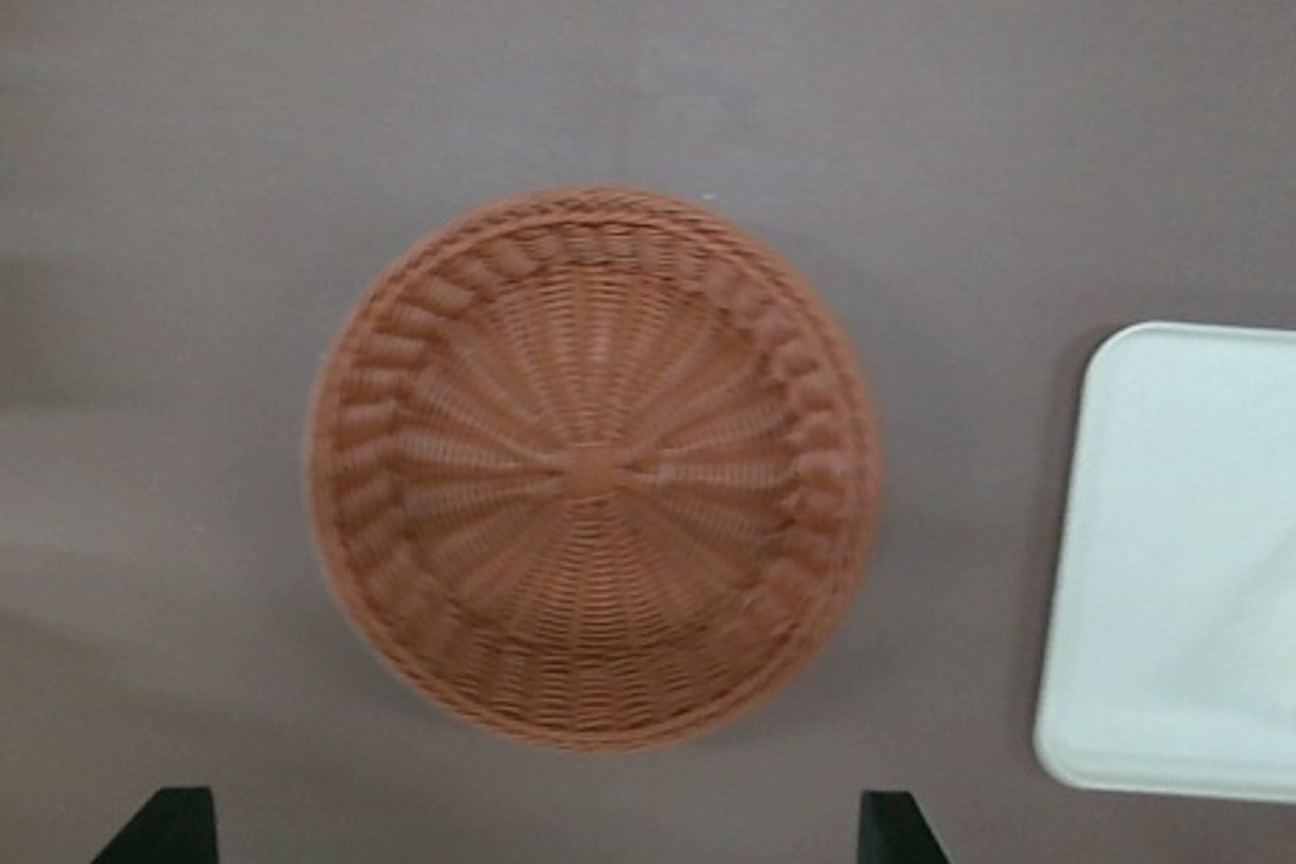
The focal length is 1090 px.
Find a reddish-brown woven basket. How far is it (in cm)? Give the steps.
Pixel: (598, 455)
Edge pixels: (309, 471), (879, 471)
Size in pixels = 879 - 309 = 570 px
Physical size ≈ 29.1 cm
Distance from the camera = focal length · physical size / size in pixels = 1090 · 29.1 / 570 = 55.6 cm
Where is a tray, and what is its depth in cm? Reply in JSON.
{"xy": [1227, 436], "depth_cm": 59.2}
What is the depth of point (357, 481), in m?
0.581
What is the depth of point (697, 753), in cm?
63.5
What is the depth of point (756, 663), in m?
0.576
